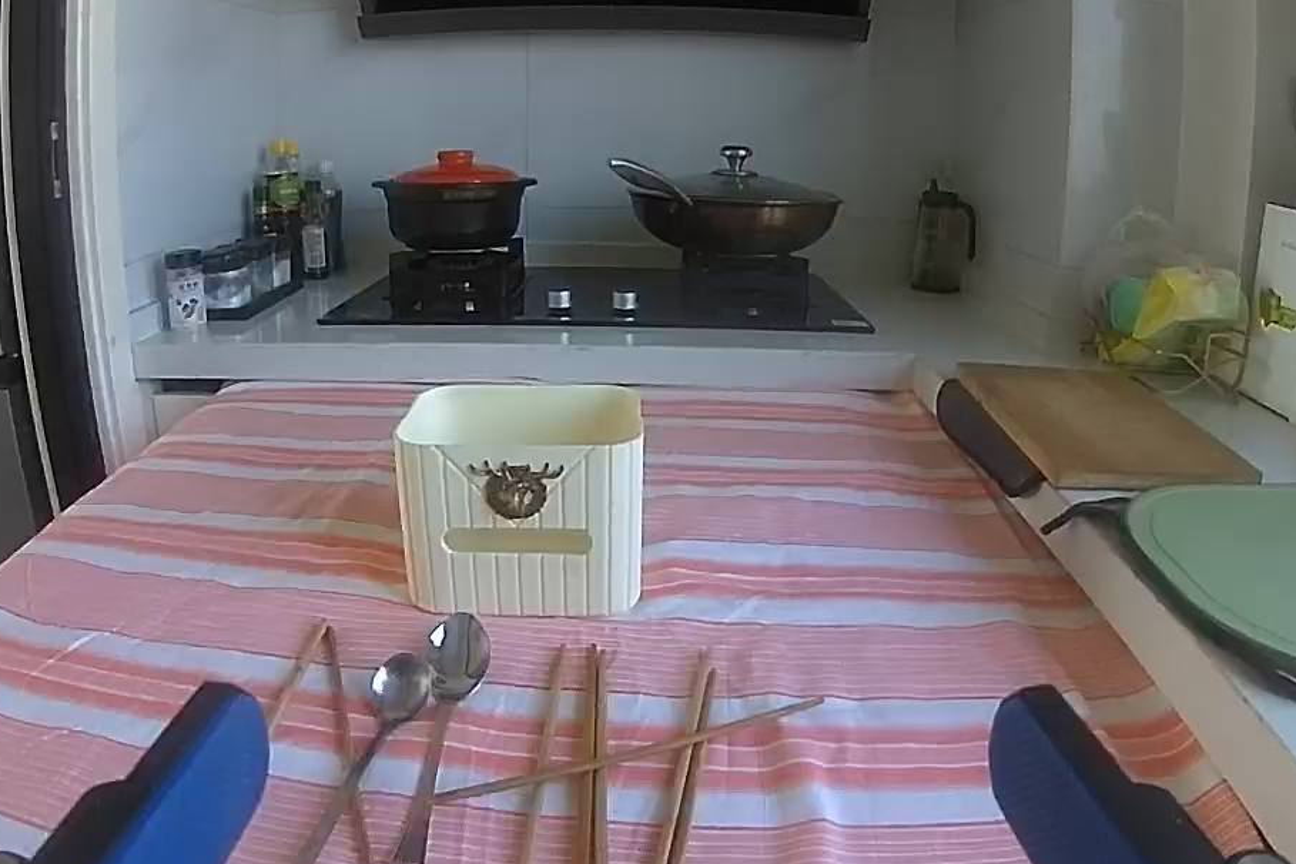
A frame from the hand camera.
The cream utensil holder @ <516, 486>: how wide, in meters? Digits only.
0.157
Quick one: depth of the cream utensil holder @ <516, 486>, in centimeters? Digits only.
55.2
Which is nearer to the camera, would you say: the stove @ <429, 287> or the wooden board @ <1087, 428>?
wooden board
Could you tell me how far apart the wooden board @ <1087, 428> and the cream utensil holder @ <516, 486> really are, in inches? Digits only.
20.7
